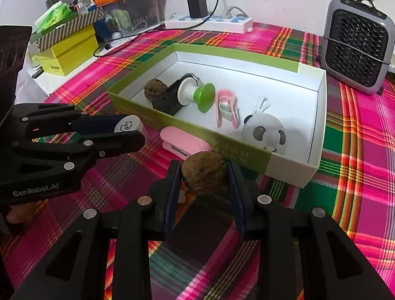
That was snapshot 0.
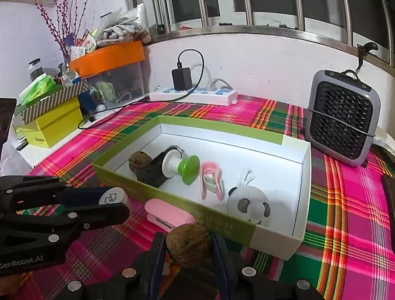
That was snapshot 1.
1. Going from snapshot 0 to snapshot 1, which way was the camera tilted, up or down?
Up.
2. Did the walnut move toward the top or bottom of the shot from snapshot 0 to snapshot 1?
Bottom.
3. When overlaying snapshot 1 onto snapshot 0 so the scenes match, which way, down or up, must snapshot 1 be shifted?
Up.
